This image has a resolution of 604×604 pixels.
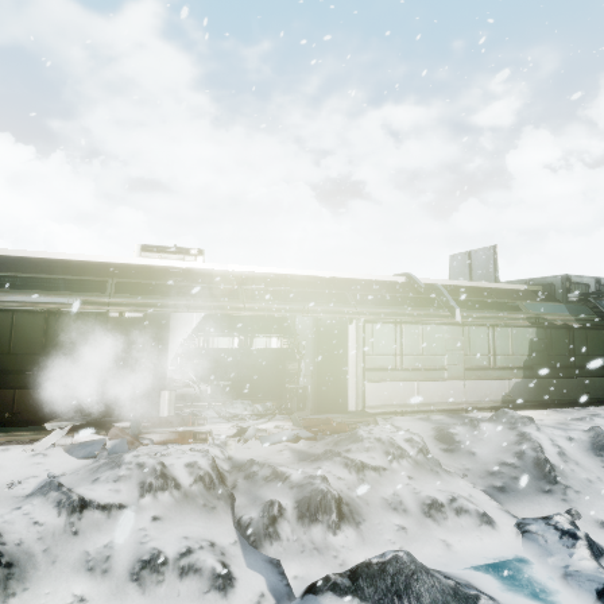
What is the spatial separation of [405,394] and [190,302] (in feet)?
23.0

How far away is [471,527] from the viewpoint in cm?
787

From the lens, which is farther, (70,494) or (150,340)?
(150,340)

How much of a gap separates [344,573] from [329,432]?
15.3 feet

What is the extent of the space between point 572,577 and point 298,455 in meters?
5.07

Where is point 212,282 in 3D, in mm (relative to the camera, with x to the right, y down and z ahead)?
(-2891, -620, 13714)

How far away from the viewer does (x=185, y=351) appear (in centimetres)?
1943

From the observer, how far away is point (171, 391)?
36.5 feet

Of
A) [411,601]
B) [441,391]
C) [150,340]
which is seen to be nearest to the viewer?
[411,601]

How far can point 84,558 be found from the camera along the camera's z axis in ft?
18.8

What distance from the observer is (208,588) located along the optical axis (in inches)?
224

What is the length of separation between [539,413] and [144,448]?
1255 cm

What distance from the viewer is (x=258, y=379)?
20.0 m

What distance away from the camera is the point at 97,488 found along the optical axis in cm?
680

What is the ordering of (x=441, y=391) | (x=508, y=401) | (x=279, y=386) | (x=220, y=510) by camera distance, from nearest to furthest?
(x=220, y=510) → (x=441, y=391) → (x=508, y=401) → (x=279, y=386)

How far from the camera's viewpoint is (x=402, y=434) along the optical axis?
10280 mm

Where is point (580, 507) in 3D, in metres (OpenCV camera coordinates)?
(5.37, 3.97, 8.83)

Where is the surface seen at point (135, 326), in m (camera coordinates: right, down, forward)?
(-4.28, 0.64, 10.96)

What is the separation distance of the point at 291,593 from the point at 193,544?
1475mm

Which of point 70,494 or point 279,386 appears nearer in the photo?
point 70,494

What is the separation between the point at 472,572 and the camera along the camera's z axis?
22.8 ft

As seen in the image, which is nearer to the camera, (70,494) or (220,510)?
(70,494)

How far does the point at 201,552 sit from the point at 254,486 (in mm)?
1964
